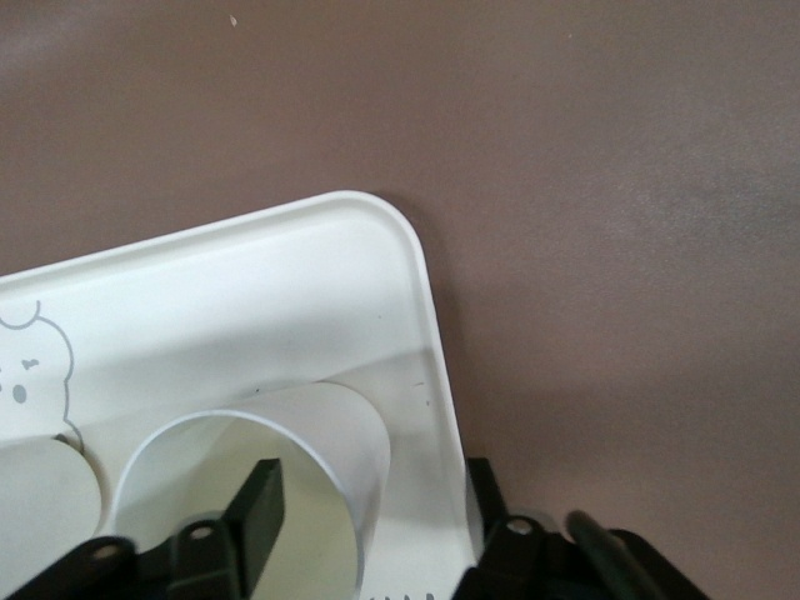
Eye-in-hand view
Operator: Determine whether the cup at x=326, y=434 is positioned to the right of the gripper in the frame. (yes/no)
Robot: no
